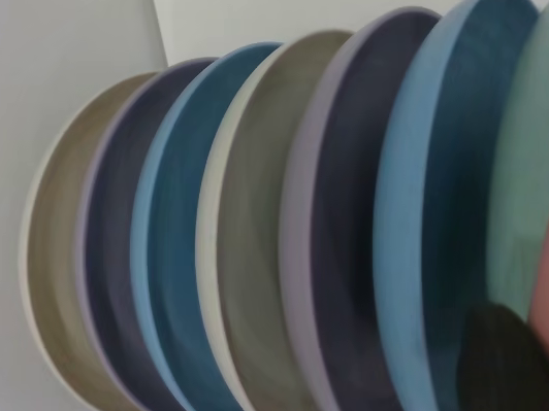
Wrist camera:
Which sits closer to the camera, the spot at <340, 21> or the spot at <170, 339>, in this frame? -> spot at <170, 339>
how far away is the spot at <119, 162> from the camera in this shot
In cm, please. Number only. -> 27.5
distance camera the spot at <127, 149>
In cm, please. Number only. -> 27.8
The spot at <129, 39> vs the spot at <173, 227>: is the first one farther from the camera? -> Yes
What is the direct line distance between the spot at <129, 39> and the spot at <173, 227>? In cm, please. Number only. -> 25.3
